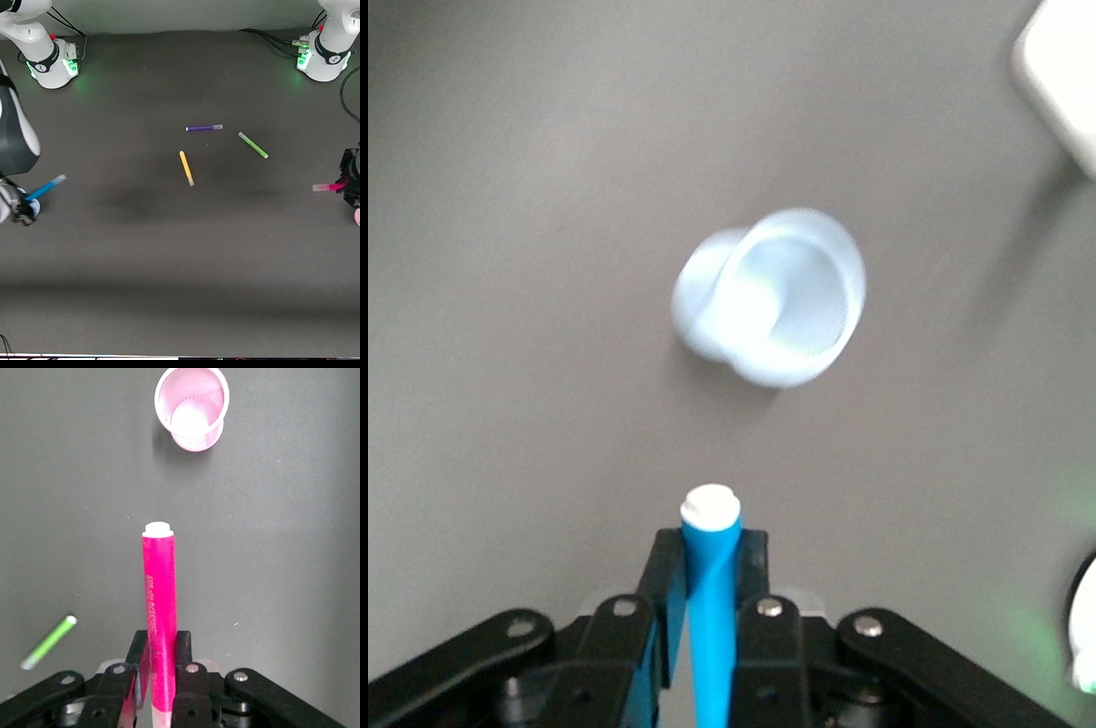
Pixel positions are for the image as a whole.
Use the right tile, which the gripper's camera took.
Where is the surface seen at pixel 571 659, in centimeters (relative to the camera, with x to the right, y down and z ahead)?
(-2.8, 5.1, 10.1)

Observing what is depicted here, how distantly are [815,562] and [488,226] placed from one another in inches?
13.74

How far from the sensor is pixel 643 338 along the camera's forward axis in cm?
40.1

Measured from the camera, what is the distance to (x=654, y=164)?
1.282ft

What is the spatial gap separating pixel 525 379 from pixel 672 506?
0.449ft

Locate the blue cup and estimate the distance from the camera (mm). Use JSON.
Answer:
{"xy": [778, 295], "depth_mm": 420}

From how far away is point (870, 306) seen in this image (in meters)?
0.469

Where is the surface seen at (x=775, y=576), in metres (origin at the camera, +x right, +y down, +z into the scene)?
(0.034, 0.169, 0.464)

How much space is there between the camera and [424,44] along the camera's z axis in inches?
13.16

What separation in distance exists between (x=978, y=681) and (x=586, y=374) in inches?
12.96

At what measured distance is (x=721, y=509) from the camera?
15.2cm

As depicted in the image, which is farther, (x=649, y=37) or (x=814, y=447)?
(x=814, y=447)

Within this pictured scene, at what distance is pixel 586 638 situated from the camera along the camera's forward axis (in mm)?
109

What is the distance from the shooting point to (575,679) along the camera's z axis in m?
0.090

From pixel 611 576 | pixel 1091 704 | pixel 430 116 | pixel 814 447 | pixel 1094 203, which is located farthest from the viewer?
pixel 1091 704

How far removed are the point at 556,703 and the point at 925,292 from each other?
45.7 centimetres

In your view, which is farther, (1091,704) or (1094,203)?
(1091,704)

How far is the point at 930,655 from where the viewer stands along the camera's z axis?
0.100 meters
